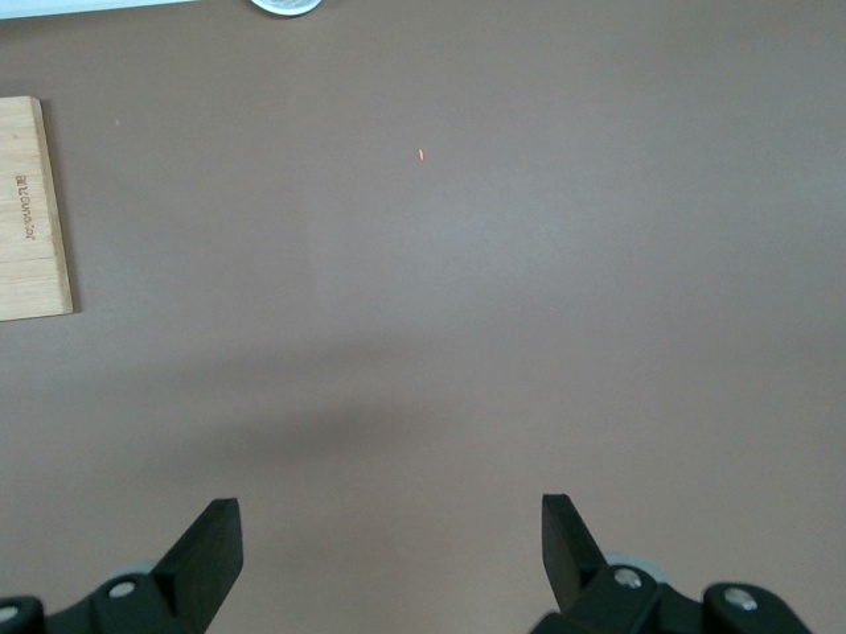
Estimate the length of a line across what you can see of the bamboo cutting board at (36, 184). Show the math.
Real span ~ 23.5 cm
Edge pixels: (36, 99), (36, 316)
Apparent span = 316 - 99 = 217 px
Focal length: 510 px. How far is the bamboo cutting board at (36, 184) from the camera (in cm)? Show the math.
Distance = focal length * real span / apparent span = 510 * 23.5 / 217 = 55.2 cm
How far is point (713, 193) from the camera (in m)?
0.58
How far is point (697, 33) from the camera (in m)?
0.57
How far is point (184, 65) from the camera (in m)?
0.56
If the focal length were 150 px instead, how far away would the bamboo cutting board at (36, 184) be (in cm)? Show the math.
Distance = focal length * real span / apparent span = 150 * 23.5 / 217 = 16.2 cm
